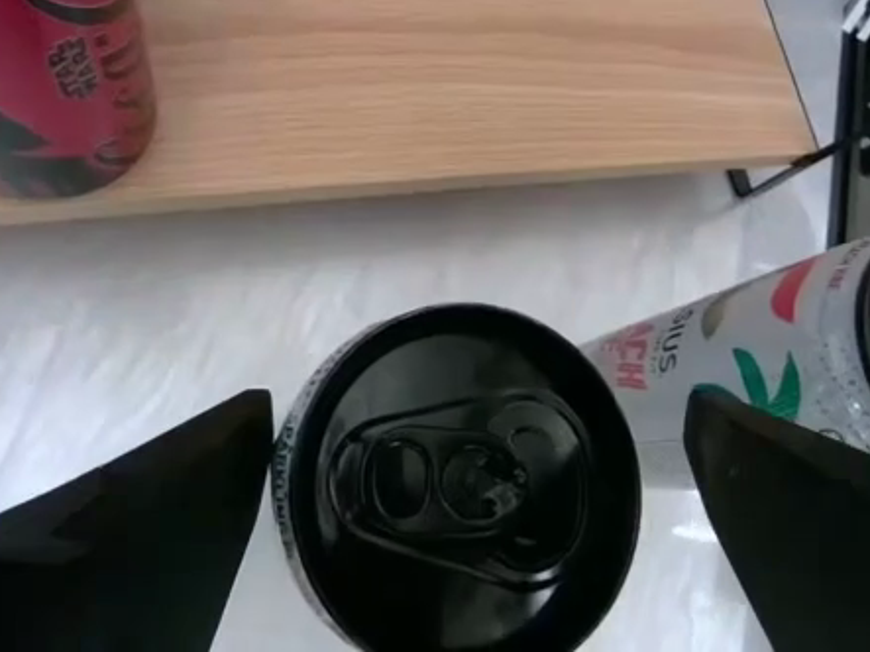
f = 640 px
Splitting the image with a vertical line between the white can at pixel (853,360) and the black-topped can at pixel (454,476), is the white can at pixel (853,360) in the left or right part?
right
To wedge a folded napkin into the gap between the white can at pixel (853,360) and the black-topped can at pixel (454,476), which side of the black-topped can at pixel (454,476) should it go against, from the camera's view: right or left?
right
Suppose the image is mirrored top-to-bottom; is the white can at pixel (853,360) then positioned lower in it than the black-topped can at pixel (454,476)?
yes
